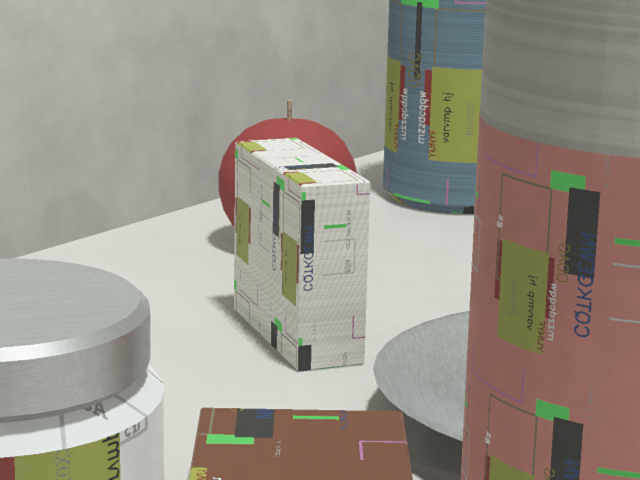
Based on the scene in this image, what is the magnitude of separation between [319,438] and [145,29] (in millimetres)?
663

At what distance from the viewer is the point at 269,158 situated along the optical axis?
675mm

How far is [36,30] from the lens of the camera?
1051mm

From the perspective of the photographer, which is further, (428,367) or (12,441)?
(428,367)

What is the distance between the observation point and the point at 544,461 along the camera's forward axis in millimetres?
369

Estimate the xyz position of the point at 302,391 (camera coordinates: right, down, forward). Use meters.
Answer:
(-0.007, 0.060, 0.632)

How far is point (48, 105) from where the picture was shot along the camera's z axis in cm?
107.3

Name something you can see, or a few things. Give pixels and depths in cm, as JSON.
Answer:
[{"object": "box", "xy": [301, 252], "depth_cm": 63.9}]

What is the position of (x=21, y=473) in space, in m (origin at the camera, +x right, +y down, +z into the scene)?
(-0.056, 0.044, 0.300)

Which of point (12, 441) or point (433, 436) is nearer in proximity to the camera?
point (12, 441)

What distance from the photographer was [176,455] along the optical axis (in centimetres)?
56.8

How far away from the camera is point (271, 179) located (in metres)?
0.665

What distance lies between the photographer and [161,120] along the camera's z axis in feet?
3.840

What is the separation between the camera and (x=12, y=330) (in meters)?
0.307

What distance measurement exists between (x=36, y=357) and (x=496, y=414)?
0.127 meters

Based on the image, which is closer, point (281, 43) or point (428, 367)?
point (428, 367)

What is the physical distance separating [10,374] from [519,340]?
0.126 m
